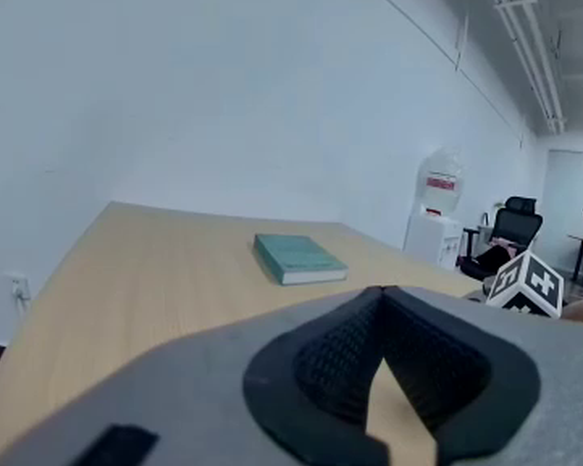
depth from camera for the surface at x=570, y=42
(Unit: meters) Looks like 1.192 meters.
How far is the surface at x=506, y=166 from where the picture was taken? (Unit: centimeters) It's 229.7 centimeters away.
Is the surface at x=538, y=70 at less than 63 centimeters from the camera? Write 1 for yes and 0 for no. 0
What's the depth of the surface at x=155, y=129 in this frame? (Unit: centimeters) The camera is 83.9 centimeters from the surface at x=155, y=129.
